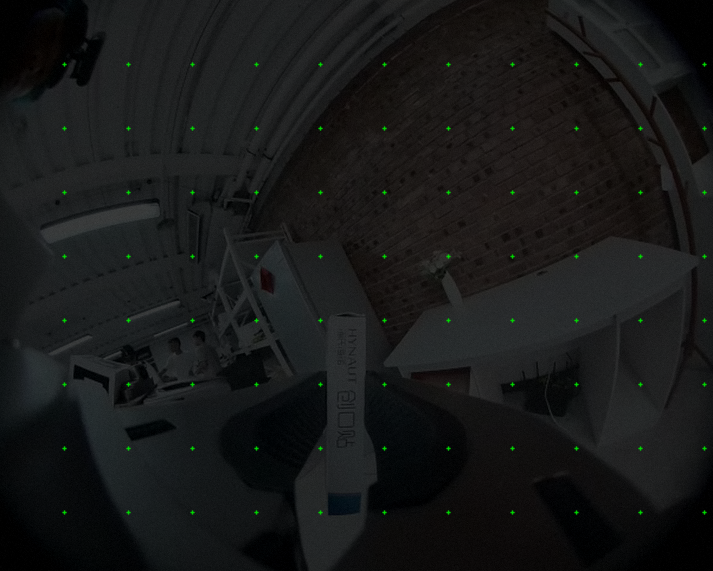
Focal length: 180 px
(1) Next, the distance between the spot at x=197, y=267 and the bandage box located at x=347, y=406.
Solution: about 4.49 m
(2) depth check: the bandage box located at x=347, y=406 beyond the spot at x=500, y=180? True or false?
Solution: false
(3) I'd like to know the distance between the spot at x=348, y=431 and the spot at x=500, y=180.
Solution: about 1.22 m
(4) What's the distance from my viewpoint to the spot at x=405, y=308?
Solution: about 1.28 m
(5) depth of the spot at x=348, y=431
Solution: about 0.09 m
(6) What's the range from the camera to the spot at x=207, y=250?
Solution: about 2.26 m
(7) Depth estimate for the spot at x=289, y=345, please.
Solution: about 1.18 m
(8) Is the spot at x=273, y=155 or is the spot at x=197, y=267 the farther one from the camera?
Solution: the spot at x=197, y=267
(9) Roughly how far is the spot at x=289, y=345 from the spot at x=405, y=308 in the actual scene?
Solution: about 0.88 m
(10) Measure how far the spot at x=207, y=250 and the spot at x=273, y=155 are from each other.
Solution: about 1.89 m
